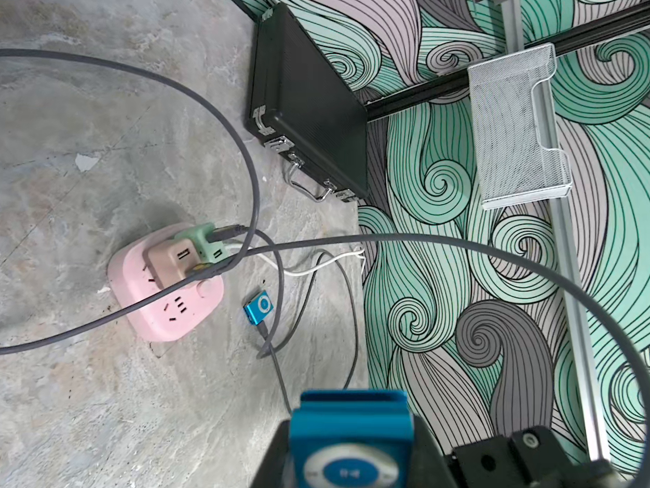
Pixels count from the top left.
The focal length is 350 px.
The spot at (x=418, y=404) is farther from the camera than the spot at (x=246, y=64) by 0.205 metres.
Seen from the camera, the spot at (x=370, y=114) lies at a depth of 0.882 metres.
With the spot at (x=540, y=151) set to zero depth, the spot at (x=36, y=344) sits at -0.313 metres.
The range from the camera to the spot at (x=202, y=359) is 0.419 metres.
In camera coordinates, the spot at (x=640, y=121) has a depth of 0.590 metres.
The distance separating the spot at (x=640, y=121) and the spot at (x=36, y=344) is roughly 0.902 metres.
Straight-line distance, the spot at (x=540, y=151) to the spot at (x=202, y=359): 0.635 metres.
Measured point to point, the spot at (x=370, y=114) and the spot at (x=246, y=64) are 0.412 metres apart.
